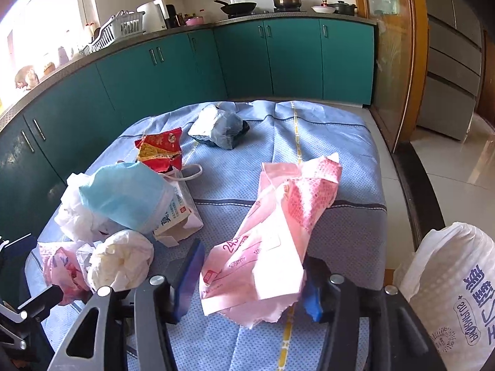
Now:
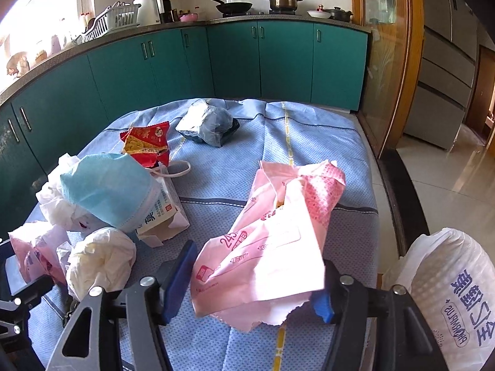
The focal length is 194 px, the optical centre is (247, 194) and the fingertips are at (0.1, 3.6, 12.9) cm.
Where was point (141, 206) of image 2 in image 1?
[156, 210]
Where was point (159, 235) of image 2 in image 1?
[175, 235]
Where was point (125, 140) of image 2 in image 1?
[139, 147]
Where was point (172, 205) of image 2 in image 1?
[186, 207]
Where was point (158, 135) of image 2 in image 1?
[171, 141]
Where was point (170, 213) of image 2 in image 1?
[184, 214]
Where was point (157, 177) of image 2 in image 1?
[171, 181]
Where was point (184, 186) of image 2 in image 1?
[197, 188]
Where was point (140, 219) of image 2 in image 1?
[156, 221]
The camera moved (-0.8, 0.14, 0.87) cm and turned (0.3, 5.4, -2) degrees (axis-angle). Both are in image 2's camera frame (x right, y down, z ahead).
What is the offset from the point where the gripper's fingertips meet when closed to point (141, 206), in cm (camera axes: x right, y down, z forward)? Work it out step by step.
In image 1: (156, 210)
Lens distortion: too large to triangulate
Estimated depth ≈ 13.7 cm
Right of the camera ≈ -8.4 cm
Down from the camera ≈ 1.0 cm
Offset = (right, down, depth) - fingertips = (-8.4, 1.0, 13.7) - (0.1, 3.6, 12.9) = (-8.5, -2.6, 0.8) cm
Between the fingers? no
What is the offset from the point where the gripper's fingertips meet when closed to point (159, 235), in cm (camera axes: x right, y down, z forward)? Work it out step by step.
In image 1: (175, 235)
Lens distortion: small
With the camera's turn undone = (175, 235) rotated by (-0.3, -5.4, 2) degrees = (152, 235)
Disparity in x = 152 - 159 = -7 px, too small to triangulate
Estimated depth ≈ 14.9 cm
Right of the camera ≈ -7.4 cm
Down from the camera ≈ 3.5 cm
Offset = (right, down, depth) - fingertips = (-7.4, 3.5, 14.9) - (0.1, 3.6, 12.9) = (-7.5, -0.1, 2.0) cm
Between the fingers? no
